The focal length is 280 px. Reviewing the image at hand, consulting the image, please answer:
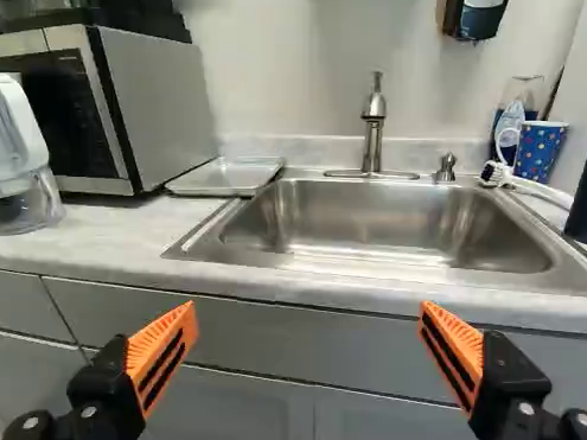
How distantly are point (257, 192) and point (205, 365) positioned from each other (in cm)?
37.3

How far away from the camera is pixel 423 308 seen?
0.170m

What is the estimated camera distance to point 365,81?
806mm

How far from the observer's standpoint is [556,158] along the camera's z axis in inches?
24.64

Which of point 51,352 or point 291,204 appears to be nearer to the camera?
point 51,352

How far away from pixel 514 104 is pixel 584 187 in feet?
1.215

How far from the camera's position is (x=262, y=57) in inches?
33.04

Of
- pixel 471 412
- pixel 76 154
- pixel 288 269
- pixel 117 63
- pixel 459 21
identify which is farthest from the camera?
pixel 459 21

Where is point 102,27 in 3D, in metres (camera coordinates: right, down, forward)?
(-0.322, -0.322, 0.514)

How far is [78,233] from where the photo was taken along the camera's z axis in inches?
20.53

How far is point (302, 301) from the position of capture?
0.369 meters

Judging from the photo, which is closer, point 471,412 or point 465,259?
point 471,412

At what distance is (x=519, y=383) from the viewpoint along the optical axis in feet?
0.320

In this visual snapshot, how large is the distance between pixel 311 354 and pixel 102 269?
335mm

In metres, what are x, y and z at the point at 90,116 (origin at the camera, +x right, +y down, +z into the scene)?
(-0.374, -0.188, 0.554)

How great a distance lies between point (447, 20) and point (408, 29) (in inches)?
3.59

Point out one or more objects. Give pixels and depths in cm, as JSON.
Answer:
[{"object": "stainless-steel sink", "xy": [413, 273], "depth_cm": 36.5}, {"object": "dish brush", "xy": [543, 192], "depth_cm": 58.2}, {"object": "blue dotted cup", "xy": [540, 151], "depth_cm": 61.4}, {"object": "microwave", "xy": [141, 104], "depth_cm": 60.8}, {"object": "shallow tray", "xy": [225, 176], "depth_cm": 79.2}, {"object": "faucet", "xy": [374, 127], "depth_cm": 73.4}]

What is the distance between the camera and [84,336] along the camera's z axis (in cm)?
50.8
